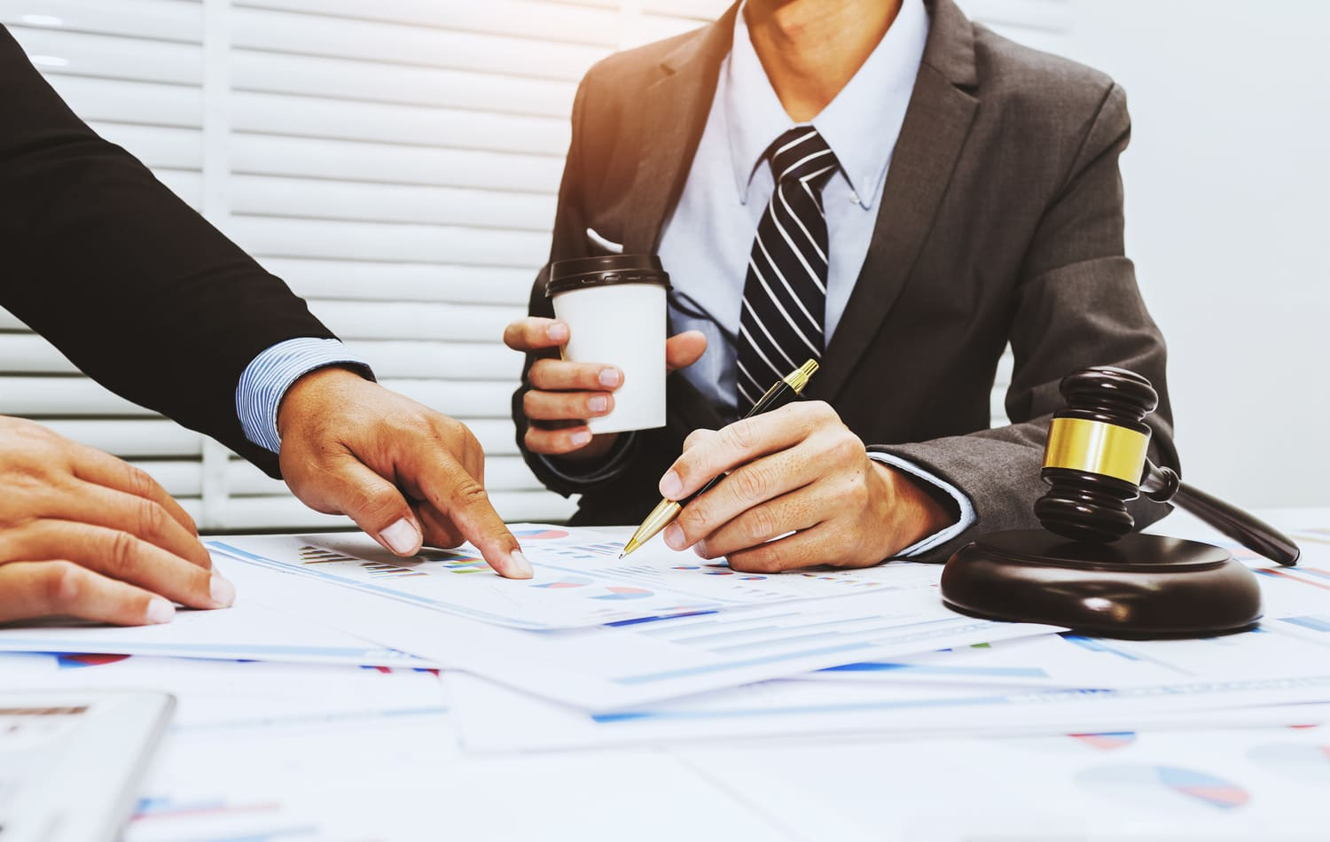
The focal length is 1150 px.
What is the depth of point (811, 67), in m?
0.876
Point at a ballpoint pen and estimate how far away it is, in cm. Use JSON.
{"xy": [760, 407], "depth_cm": 61.1}
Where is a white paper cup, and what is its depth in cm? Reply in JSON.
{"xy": [617, 330], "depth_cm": 62.4}
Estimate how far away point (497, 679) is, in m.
0.359
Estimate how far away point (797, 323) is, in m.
0.774
